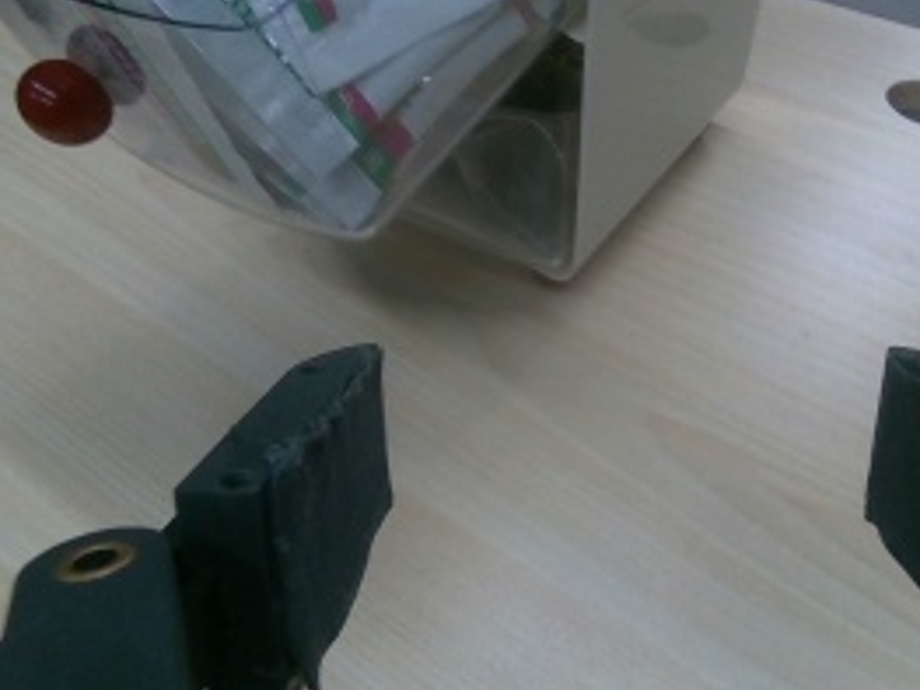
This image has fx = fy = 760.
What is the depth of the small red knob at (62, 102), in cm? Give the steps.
Real size ≈ 1.6 cm
Edges: (35, 130), (90, 75)
Size in the image = √((90 − 35)² + (130 − 75)²) = 78 px
Distance = focal length × real size / size in the image = 760 × 1.6 / 78 = 15.6 cm
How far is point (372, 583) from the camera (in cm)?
20.4
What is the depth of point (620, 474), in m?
0.229
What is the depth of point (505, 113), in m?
0.221
